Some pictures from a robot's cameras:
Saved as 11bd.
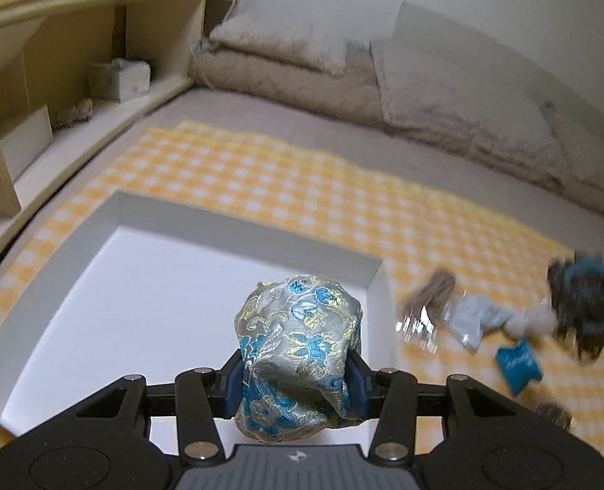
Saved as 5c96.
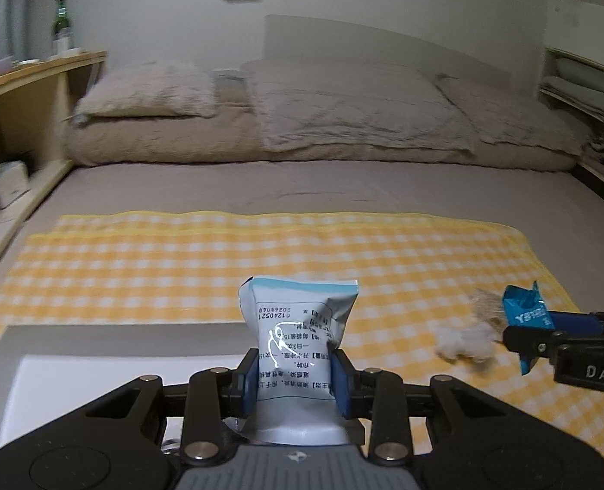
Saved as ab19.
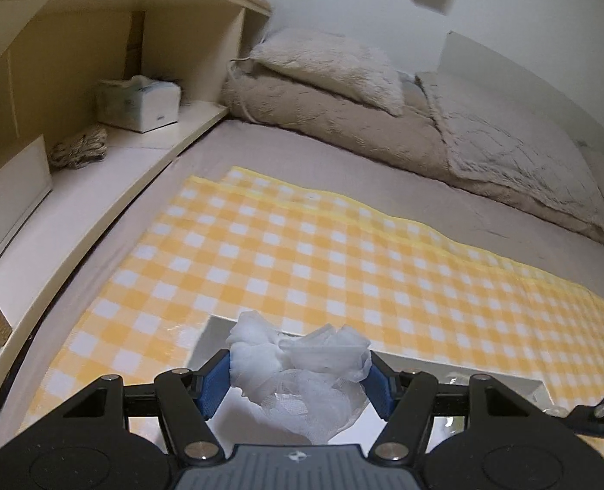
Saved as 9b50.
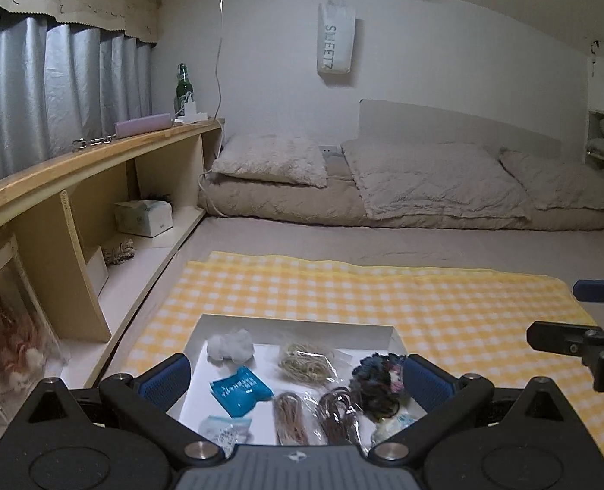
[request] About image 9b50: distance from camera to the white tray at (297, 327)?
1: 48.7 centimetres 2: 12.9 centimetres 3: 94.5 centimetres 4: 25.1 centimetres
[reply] 1: 48.7 centimetres
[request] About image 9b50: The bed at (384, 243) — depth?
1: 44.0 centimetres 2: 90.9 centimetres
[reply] 2: 90.9 centimetres
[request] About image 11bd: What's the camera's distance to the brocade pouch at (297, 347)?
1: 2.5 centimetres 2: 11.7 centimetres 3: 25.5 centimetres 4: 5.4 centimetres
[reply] 2: 11.7 centimetres
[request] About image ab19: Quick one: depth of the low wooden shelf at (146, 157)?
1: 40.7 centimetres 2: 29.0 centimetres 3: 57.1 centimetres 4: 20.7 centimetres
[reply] 1: 40.7 centimetres
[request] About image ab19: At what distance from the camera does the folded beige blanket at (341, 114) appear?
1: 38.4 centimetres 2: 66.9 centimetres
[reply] 2: 66.9 centimetres
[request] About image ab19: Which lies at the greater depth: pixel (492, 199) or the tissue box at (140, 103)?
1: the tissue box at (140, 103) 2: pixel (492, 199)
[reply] 2: pixel (492, 199)
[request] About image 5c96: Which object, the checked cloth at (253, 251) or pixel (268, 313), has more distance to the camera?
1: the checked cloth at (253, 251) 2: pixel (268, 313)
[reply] 1: the checked cloth at (253, 251)
